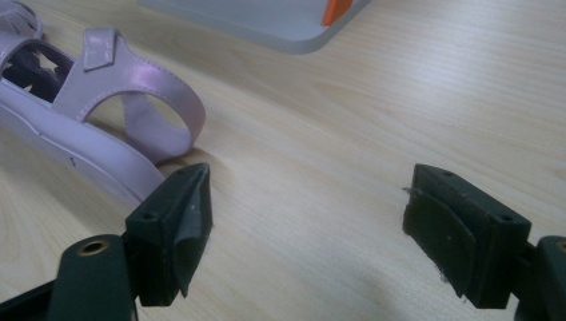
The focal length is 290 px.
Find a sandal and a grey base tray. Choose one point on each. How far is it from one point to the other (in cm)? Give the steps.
Sandal: at (44, 113), depth: about 12.9 cm
Grey base tray: at (278, 23), depth: about 24.6 cm
Offset across the image: about 14.0 cm
Depth offset = 24.6 - 12.9 = 11.7 cm
Total distance = sqrt(offset across the image^2 + depth offset^2) = sqrt(14.0^2 + 11.7^2) = 18.2 cm
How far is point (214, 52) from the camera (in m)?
0.24
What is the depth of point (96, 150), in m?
0.12
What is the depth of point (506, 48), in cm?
21.0
